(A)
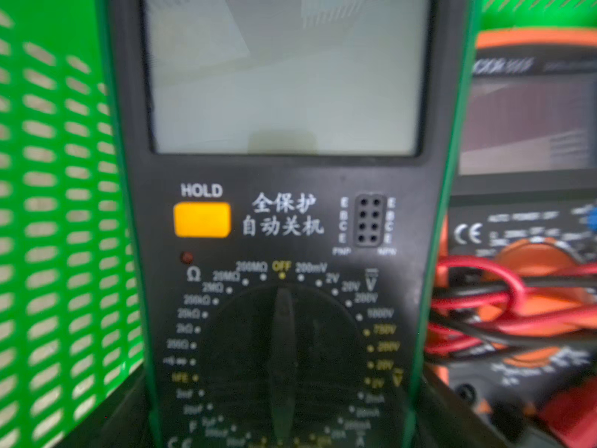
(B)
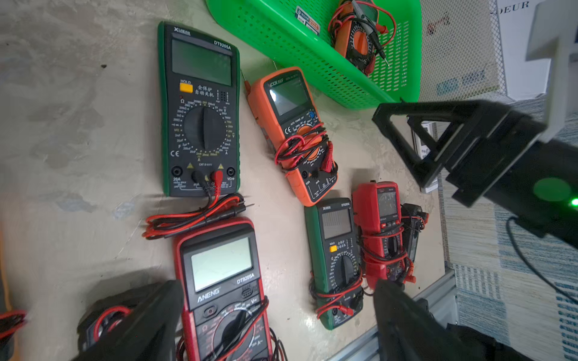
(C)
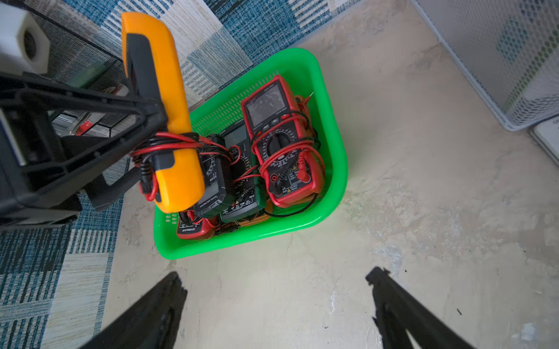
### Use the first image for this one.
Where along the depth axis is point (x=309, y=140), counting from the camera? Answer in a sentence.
The distance between the lens and point (x=309, y=140) is 5.7 cm.

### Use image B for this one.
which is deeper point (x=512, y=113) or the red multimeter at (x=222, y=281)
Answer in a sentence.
Given point (x=512, y=113) and the red multimeter at (x=222, y=281), the farther one from the lens is the red multimeter at (x=222, y=281).

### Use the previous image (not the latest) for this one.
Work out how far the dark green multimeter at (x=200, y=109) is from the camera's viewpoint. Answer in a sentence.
The distance between the lens and the dark green multimeter at (x=200, y=109) is 21.1 cm.

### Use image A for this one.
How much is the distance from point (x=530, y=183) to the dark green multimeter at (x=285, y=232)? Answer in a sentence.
distance from point (x=530, y=183) to the dark green multimeter at (x=285, y=232) is roughly 9.5 cm

